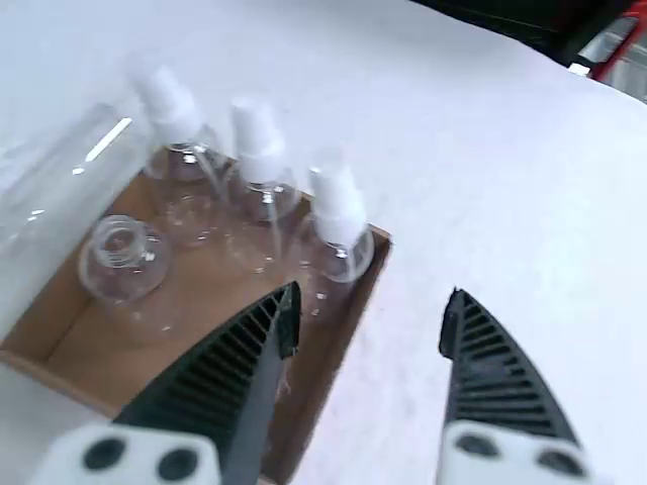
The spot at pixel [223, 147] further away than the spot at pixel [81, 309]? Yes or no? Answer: Yes.
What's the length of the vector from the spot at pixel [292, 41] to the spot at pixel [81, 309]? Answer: 291 mm.
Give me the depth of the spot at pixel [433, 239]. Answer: 352 mm.
